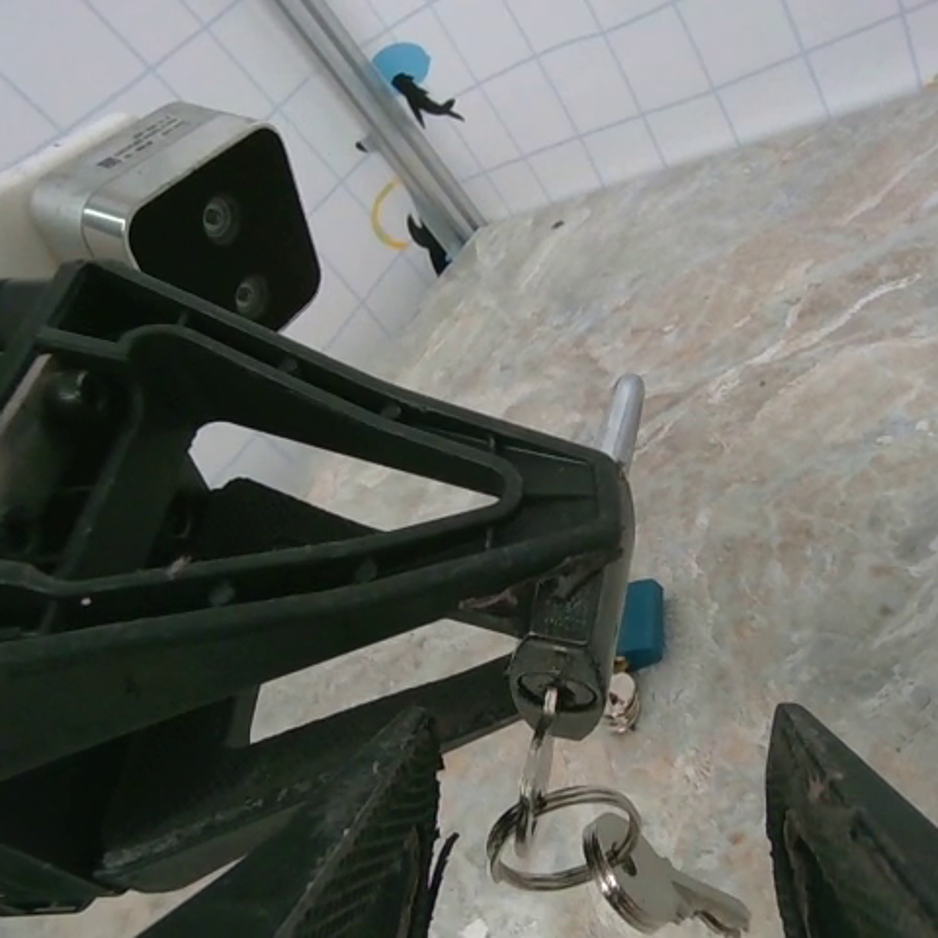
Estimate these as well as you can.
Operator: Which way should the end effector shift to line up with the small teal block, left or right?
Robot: right
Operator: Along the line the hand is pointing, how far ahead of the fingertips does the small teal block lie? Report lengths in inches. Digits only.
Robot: 6.9
